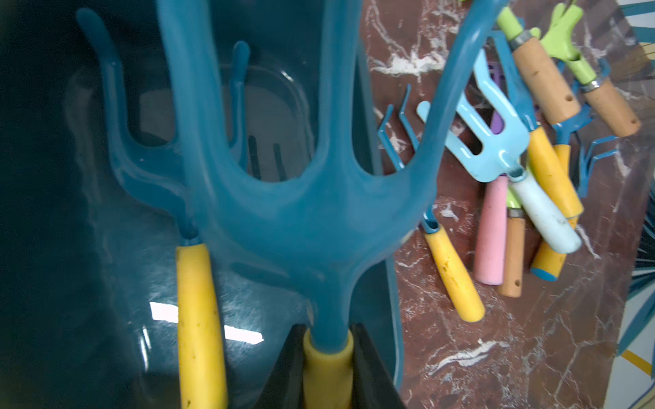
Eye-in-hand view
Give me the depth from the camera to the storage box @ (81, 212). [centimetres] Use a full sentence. The depth of the storage box @ (81, 212) is 12.0 centimetres.
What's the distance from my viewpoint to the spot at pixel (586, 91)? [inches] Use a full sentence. The range from the camera to the spot at pixel (586, 91) is 10.8 inches.
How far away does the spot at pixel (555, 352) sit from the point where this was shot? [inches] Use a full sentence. From where the picture was taken, the spot at pixel (555, 352) is about 12.7 inches away.
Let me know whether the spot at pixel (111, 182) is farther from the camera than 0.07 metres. yes
